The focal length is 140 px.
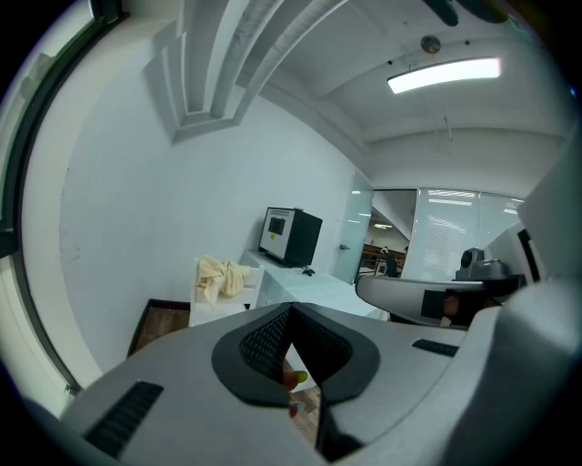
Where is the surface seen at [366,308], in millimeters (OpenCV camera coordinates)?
(423, 416, 662)

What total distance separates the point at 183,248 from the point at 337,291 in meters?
1.372

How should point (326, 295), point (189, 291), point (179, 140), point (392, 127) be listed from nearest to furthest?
point (326, 295), point (179, 140), point (189, 291), point (392, 127)

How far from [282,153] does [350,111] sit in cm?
197.9

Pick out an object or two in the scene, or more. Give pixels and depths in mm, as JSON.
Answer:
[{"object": "clothing", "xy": [218, 277], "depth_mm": 540}]

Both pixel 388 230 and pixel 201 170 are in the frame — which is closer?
pixel 201 170

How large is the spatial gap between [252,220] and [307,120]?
68.66 inches

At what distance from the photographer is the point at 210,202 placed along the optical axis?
118.0 cm

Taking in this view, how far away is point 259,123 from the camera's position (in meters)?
1.277

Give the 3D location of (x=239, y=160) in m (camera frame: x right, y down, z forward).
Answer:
(-0.519, -0.750, 1.250)

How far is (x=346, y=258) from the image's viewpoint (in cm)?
235.9

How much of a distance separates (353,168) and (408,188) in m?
1.156

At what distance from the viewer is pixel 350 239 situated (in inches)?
93.45

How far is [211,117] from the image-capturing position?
3.298 ft

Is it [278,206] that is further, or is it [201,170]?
[278,206]

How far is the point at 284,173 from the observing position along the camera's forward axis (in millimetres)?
1537

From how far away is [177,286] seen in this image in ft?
3.583

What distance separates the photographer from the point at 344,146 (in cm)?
220.2
